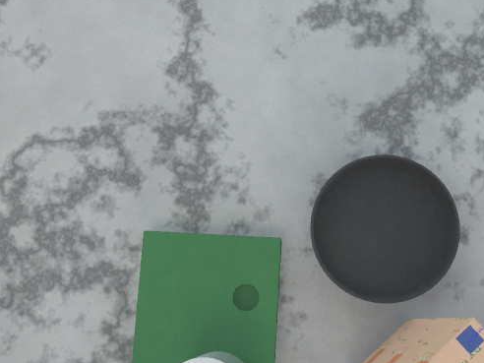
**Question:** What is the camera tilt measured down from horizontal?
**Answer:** 78 degrees

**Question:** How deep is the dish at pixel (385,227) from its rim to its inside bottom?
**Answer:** 0.017 metres

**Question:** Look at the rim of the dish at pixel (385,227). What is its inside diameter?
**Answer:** 0.085 metres

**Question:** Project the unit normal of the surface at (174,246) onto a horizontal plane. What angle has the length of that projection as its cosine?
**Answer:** 90 degrees

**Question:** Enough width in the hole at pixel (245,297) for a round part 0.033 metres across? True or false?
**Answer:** False

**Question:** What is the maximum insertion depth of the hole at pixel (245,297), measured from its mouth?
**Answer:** 0.005 metres

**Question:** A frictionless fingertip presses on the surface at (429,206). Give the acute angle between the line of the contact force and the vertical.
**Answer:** 0 degrees

